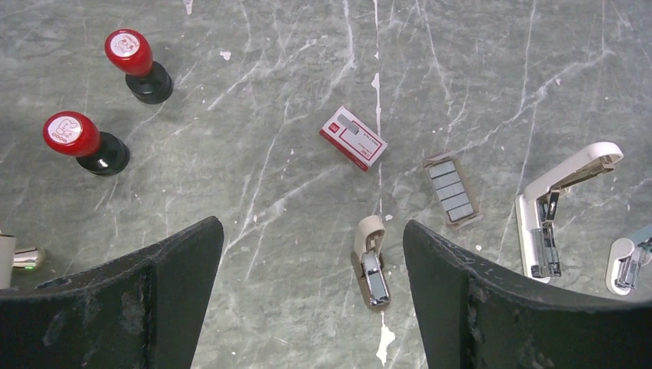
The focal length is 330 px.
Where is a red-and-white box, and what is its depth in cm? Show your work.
Position in the image: (345, 131)
Opposite edges: (330, 118), (377, 158)
Apparent span = sqrt((377 - 330)^2 + (158 - 118)^2) = 62 px
Physical span: about 6.8 cm
Distance = focal length * physical span / apparent span = 330 * 6.8 / 62 = 36.2 cm
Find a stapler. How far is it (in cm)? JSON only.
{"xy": [591, 161], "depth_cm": 30.4}
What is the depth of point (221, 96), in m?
0.37
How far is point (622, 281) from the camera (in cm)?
38.8
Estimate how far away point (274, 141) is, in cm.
36.6
